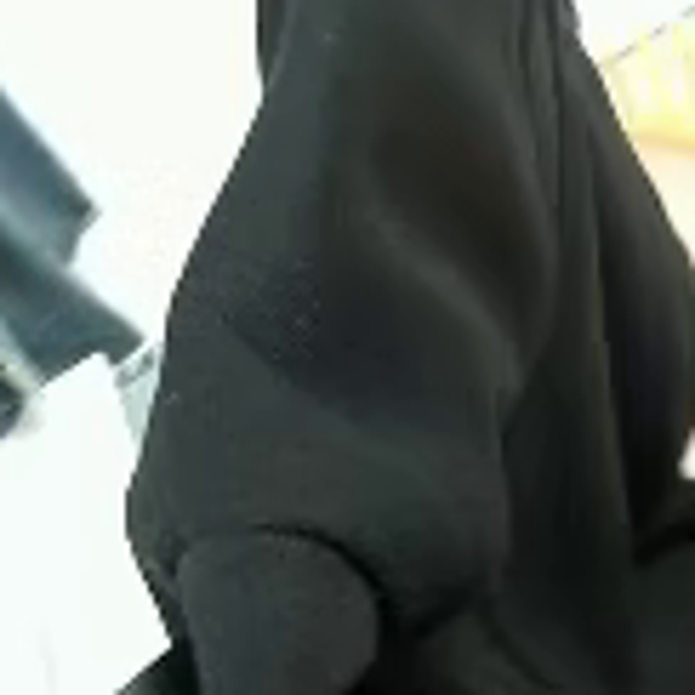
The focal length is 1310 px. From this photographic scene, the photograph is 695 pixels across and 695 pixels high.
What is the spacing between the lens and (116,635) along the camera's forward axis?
2.689 ft

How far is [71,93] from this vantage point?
1.83m

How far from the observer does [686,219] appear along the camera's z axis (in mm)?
878

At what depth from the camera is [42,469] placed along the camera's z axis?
1.06m

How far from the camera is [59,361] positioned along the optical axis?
1.26m

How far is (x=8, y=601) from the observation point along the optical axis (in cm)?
92.3

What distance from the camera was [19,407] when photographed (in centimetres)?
117.1
